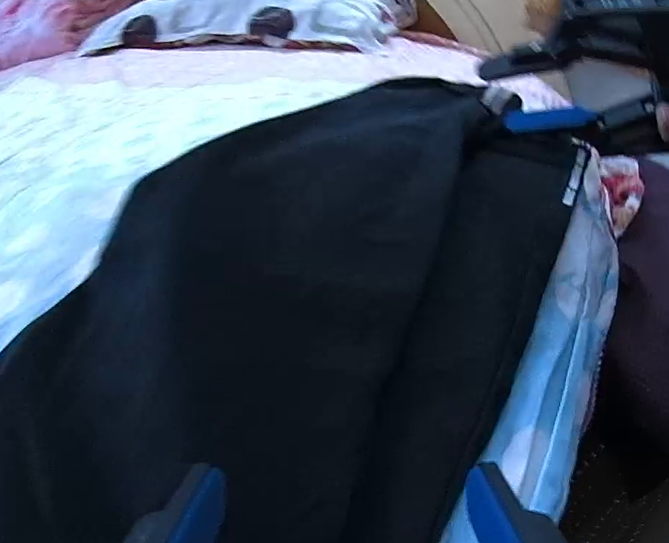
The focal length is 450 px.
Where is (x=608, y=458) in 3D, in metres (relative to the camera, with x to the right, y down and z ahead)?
(0.260, 0.164, 0.340)

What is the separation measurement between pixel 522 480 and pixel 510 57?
222 millimetres

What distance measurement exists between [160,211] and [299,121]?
4.28 inches

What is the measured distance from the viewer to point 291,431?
0.466 ft

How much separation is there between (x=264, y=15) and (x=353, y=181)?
621 mm

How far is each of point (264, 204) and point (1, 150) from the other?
0.383 meters

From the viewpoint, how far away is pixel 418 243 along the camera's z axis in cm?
19.5

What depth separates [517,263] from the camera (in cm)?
19.4

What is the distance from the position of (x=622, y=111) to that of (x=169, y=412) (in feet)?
0.974

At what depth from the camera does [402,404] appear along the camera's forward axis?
151mm

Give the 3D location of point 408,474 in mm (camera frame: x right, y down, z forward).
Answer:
(24, 65, 133)

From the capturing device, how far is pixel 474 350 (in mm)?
163

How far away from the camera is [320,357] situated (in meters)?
0.159

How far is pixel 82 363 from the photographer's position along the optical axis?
15.8cm

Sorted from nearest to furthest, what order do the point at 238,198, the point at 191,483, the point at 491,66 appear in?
the point at 191,483 < the point at 238,198 < the point at 491,66

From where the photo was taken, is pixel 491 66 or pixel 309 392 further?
pixel 491 66

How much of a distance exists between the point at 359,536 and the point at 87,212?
0.249 meters

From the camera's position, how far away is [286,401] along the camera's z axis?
0.488 ft

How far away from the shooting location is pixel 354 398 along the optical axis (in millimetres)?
150

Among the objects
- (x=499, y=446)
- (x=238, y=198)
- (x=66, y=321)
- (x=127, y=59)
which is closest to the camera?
(x=499, y=446)

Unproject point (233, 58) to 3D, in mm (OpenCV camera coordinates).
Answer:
(-152, -334, 629)

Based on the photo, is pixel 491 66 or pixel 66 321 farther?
pixel 491 66

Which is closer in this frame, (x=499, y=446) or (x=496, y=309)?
(x=499, y=446)
